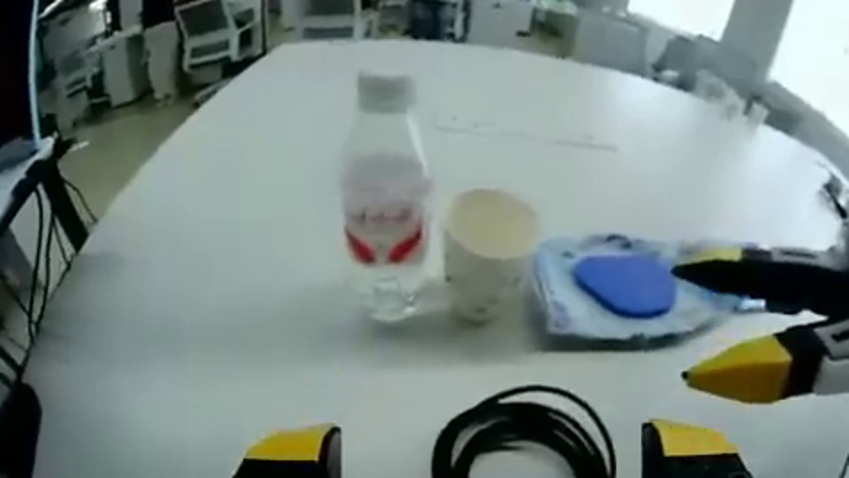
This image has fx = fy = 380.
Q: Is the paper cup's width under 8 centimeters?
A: yes
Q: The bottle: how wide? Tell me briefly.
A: Just about 4.8 centimeters.
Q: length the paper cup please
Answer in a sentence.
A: It comes to about 9.2 centimeters.
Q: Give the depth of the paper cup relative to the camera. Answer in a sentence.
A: I'd estimate 24.7 centimeters.
